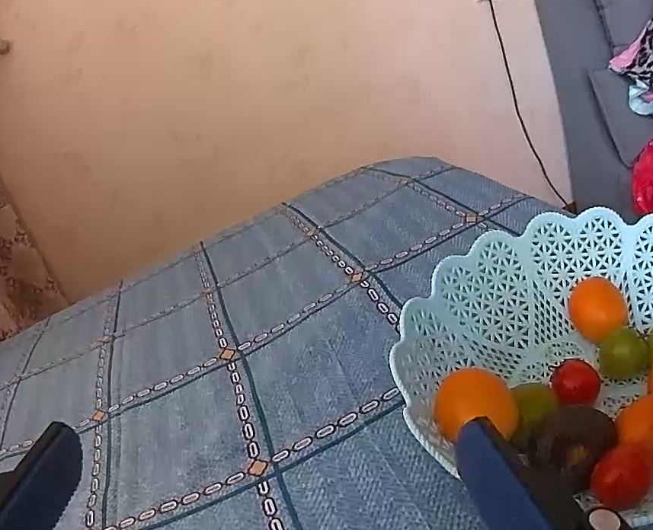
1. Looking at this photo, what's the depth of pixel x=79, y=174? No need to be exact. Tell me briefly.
Somewhere near 109cm.
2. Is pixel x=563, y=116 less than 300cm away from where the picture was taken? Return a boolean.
True
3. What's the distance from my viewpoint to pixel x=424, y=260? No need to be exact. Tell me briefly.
It's roughly 40cm from the lens.
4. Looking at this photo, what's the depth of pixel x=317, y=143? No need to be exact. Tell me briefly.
Roughly 126cm from the viewpoint.
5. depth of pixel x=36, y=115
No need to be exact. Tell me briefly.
The camera is 100cm from pixel x=36, y=115.
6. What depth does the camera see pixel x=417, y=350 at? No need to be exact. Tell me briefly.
Somewhere near 24cm.
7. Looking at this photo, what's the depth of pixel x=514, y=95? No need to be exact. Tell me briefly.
About 138cm.
